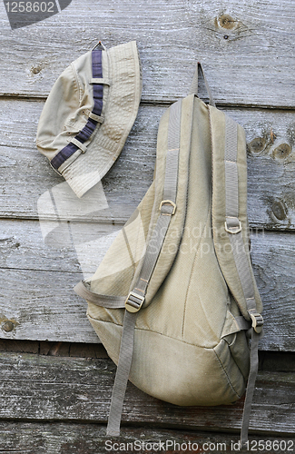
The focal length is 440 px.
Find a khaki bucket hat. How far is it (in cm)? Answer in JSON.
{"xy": [91, 113], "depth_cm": 73.5}
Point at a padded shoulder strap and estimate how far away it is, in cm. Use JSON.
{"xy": [236, 232], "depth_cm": 69.1}
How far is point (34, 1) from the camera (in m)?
0.783
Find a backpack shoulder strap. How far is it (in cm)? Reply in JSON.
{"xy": [151, 249], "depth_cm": 68.8}
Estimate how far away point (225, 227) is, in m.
0.692
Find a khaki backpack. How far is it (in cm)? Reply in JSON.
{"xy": [184, 271], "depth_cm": 68.3}
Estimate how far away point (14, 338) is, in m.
0.794
